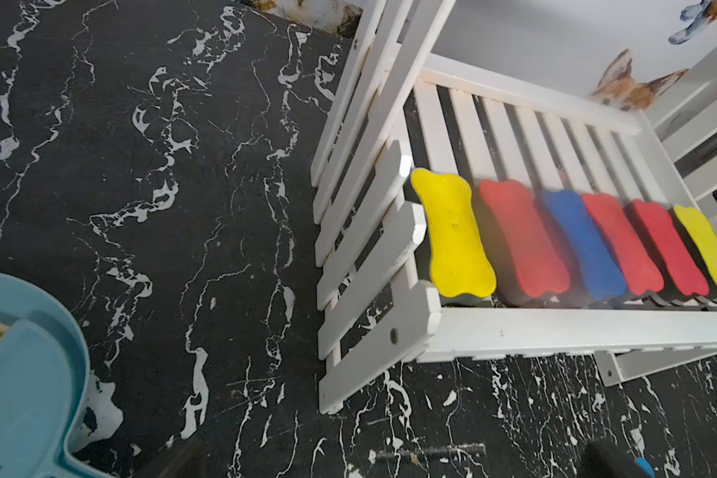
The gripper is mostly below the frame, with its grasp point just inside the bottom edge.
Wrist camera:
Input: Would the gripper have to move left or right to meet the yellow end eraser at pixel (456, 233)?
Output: right
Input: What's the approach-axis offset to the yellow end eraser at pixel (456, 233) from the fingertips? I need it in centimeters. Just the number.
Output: 12.1
